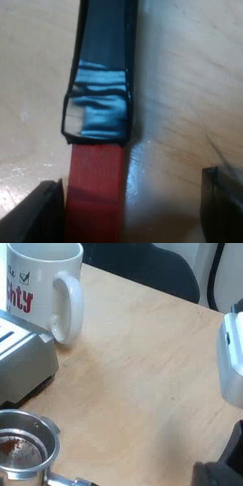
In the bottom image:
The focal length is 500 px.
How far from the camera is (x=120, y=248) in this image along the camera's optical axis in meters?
1.162

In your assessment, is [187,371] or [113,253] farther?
[113,253]

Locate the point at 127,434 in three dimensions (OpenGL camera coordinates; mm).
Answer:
(6, -64, -451)

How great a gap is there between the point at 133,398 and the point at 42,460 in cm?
16.8

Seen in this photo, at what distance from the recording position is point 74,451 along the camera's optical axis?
1.386 ft

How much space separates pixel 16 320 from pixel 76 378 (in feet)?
0.280

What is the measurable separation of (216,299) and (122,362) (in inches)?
40.22

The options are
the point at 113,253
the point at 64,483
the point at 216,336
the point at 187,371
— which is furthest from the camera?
the point at 113,253

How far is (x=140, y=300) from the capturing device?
670 millimetres

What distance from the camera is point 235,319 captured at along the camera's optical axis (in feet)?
1.076

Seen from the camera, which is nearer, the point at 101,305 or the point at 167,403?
the point at 167,403

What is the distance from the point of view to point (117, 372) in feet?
1.734

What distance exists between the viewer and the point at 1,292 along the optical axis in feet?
2.055

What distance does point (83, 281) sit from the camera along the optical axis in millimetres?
691

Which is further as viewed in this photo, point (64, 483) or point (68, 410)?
point (68, 410)

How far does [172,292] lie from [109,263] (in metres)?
0.154

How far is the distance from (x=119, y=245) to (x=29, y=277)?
2.247 feet

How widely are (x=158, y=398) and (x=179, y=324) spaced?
160 millimetres

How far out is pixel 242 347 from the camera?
0.974 feet

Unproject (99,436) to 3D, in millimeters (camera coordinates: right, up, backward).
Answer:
(-19, -64, -442)

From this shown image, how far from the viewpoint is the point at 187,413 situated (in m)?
0.490

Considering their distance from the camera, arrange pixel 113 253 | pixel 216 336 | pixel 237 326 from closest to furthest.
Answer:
pixel 237 326, pixel 216 336, pixel 113 253

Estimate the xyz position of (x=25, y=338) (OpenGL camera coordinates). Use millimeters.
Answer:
(-87, 24, -447)
